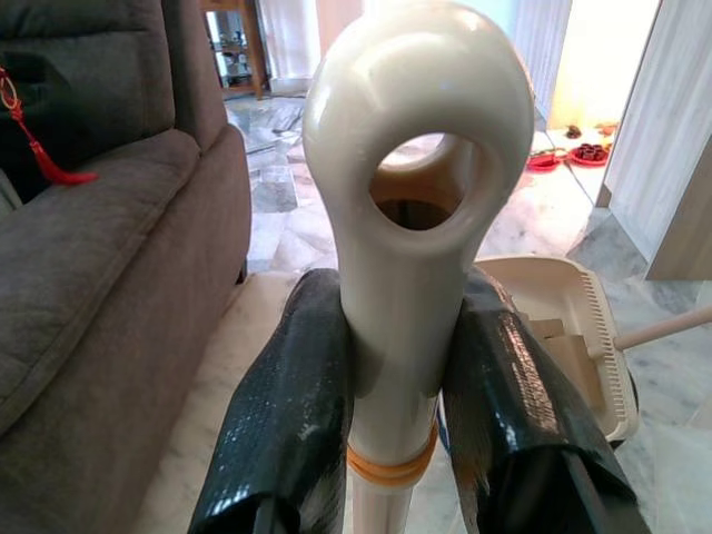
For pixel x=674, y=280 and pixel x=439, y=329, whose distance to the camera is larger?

pixel x=674, y=280

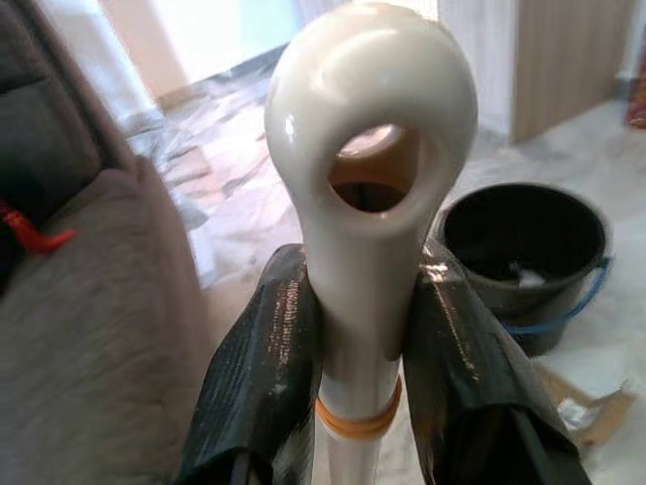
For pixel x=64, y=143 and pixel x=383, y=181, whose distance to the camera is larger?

pixel x=64, y=143

